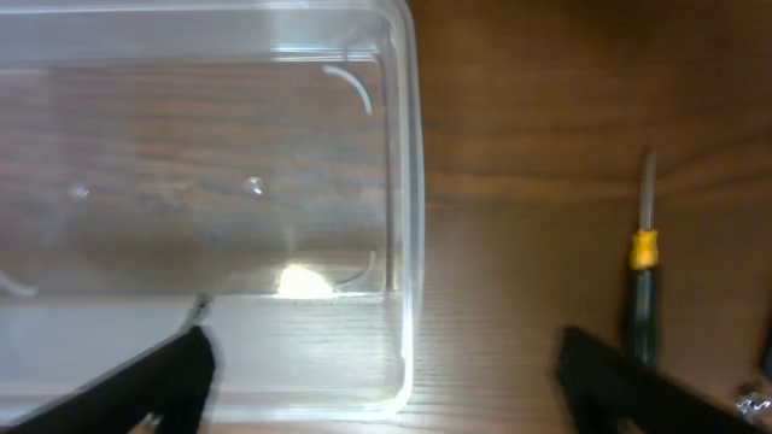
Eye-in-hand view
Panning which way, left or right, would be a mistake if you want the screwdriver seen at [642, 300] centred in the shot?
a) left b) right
a) left
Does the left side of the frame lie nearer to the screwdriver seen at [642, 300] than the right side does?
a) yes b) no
b) no
